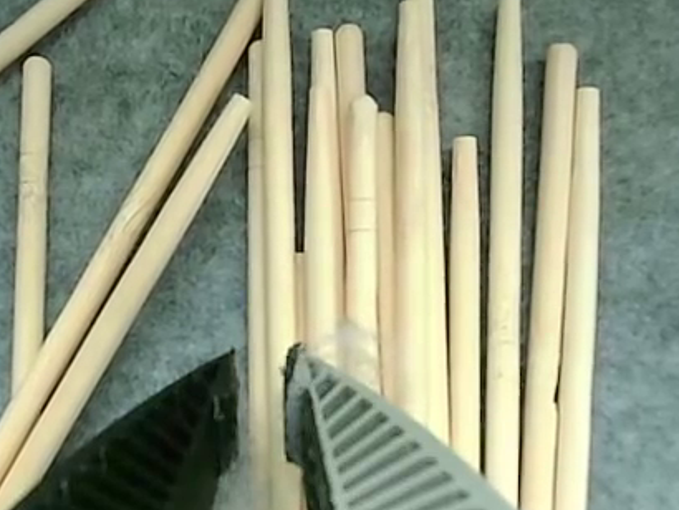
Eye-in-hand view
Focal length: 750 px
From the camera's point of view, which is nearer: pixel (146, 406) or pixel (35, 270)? pixel (146, 406)
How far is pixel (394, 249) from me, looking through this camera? 13.6 centimetres
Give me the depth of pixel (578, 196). 14.1 centimetres
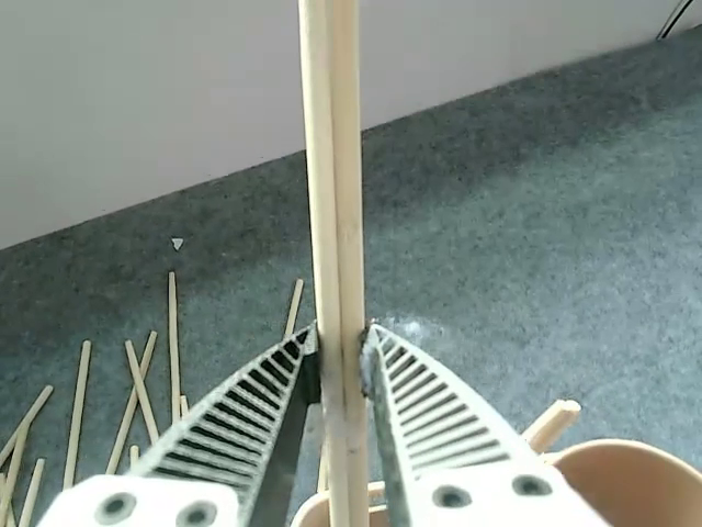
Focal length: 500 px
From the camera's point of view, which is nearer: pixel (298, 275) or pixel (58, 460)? pixel (58, 460)
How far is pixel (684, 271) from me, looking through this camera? 44.0 centimetres
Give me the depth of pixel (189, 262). 39.6 centimetres
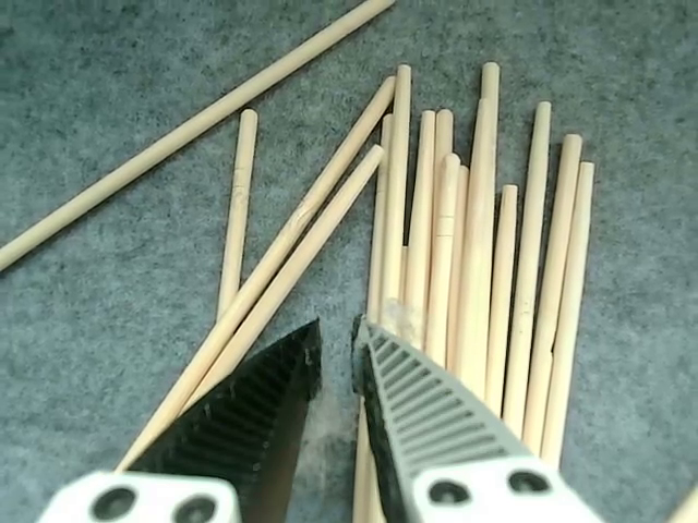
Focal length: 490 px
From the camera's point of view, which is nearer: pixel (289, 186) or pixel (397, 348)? pixel (397, 348)
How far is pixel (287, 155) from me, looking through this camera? 15.2 centimetres
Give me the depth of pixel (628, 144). 15.2 centimetres
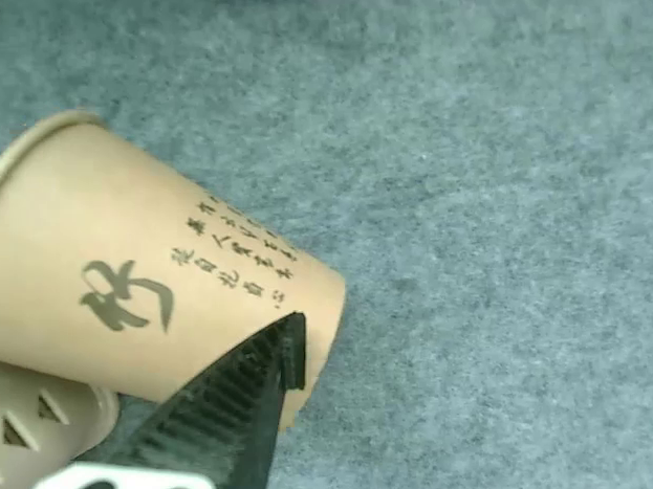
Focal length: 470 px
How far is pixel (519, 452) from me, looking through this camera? 18.7 centimetres
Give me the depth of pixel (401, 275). 18.3 centimetres
